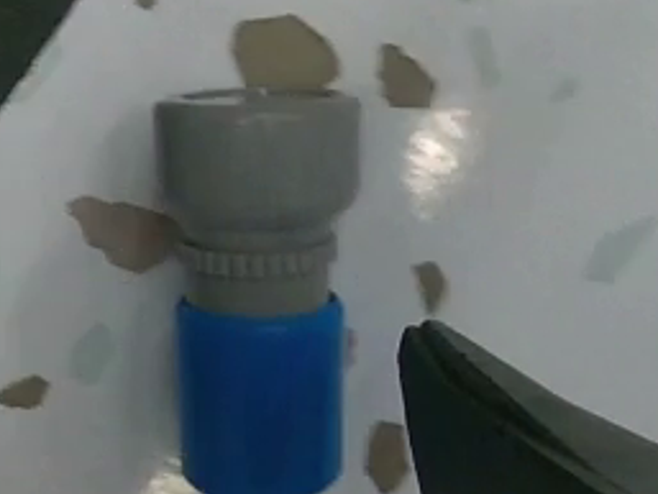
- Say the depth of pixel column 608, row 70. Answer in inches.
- 7.1 in
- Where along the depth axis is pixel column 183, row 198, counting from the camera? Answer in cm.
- 16.5 cm
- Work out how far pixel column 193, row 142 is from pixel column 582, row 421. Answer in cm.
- 7.7 cm
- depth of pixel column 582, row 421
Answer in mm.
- 110 mm
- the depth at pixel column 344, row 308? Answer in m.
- 0.182 m
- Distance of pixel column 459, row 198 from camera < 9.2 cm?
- No
